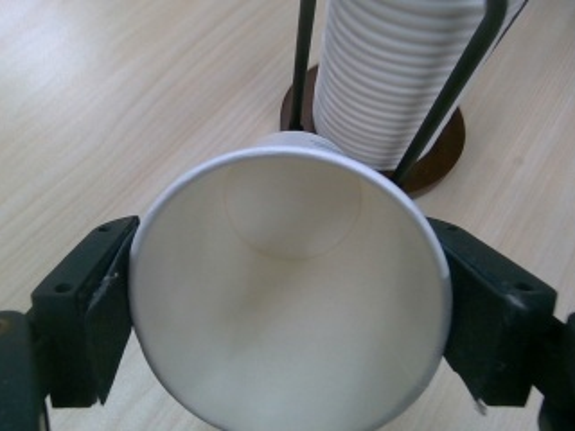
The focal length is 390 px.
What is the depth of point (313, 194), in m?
0.13
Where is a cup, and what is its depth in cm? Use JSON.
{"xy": [291, 300], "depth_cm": 12.1}
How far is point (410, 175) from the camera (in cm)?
21.2
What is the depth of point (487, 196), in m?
0.22
